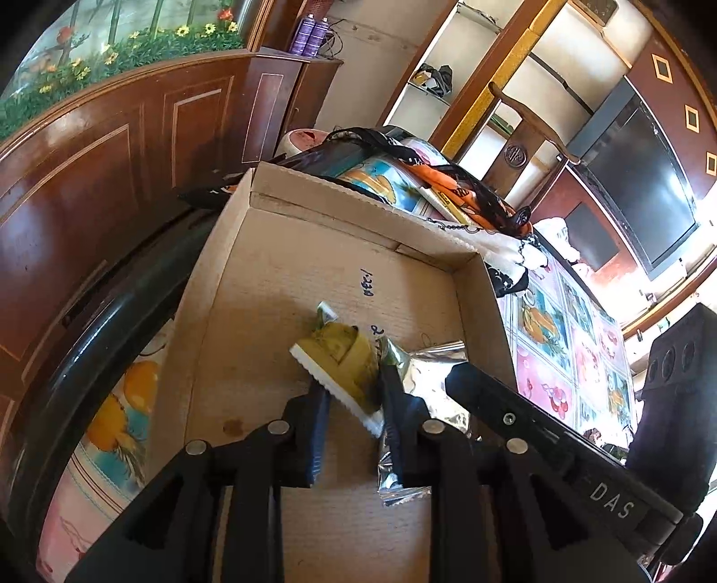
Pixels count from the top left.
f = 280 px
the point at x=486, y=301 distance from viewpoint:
213 mm
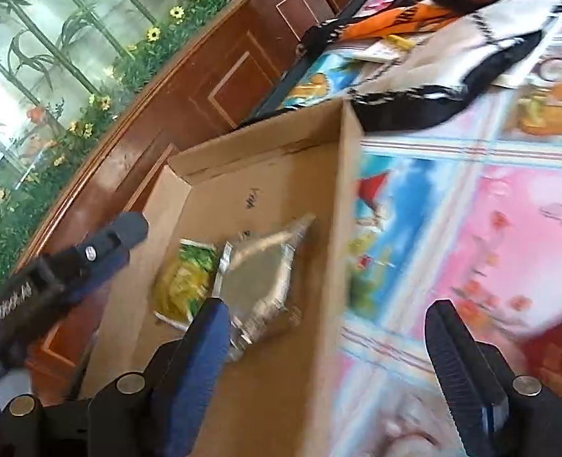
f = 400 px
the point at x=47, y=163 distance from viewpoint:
897 mm
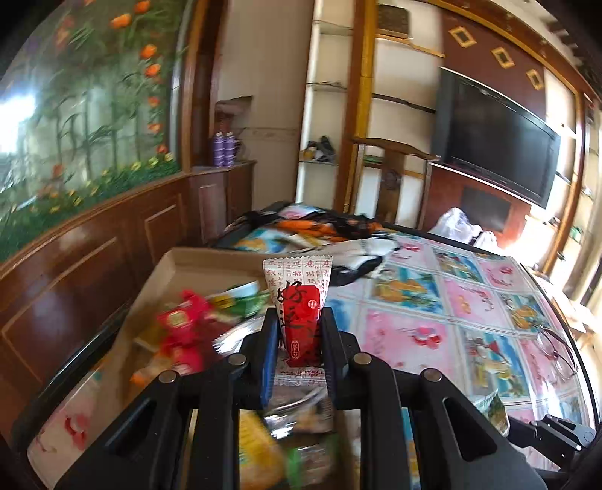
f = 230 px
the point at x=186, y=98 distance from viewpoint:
938 mm
